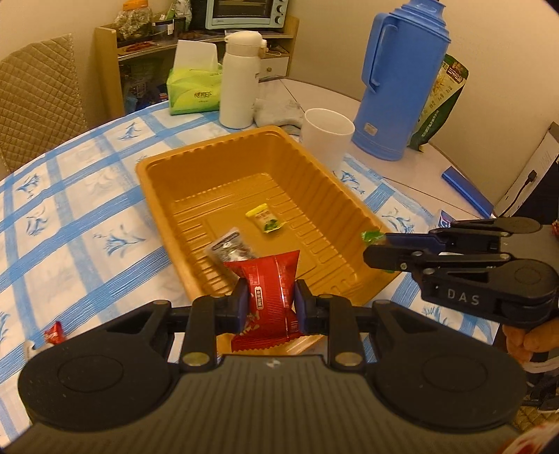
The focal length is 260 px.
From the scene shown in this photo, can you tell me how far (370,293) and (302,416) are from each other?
20.1 centimetres

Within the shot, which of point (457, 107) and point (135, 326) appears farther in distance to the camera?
point (457, 107)

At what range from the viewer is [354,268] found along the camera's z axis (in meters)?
0.306

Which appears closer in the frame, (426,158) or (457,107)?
(426,158)

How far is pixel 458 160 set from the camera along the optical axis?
79.2 cm

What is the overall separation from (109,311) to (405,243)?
29.4 centimetres

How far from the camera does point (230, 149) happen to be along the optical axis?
345mm

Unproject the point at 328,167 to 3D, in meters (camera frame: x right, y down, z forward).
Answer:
(0.090, -0.088, 0.409)

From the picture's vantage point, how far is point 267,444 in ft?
0.114

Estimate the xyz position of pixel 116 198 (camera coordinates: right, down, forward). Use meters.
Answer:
(-0.224, -0.033, 0.326)

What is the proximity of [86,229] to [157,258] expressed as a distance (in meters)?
0.121

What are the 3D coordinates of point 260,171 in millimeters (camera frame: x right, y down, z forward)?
(-20, -77, 394)

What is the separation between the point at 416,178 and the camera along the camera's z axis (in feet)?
1.550

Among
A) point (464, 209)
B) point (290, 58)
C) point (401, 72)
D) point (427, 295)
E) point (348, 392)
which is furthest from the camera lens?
point (290, 58)

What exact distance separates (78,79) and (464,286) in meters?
1.399

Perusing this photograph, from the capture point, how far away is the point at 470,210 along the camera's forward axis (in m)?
0.442

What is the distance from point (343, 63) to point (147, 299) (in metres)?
1.207

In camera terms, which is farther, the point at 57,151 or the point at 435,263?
the point at 57,151

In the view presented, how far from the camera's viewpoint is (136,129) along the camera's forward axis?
0.440 meters

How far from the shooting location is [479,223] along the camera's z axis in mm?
168

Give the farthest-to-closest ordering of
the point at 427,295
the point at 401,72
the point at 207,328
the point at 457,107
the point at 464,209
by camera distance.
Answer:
the point at 457,107
the point at 464,209
the point at 401,72
the point at 427,295
the point at 207,328

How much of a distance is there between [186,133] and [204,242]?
0.251 meters

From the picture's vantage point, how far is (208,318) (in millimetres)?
82
